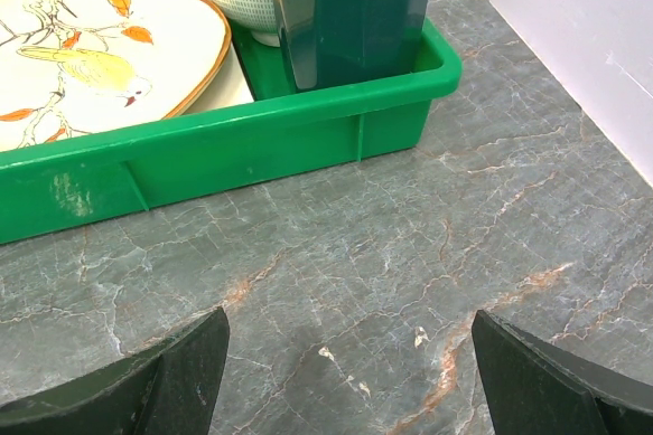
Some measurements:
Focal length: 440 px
After the wrist spins the camera 360 degrees about its viewing axis, where does the green tray at pixel x=71, y=182 appear, right or left? -> Left.
Would cropping away the left half of this picture keep the part of the green tray at pixel x=71, y=182 in view? -> No.
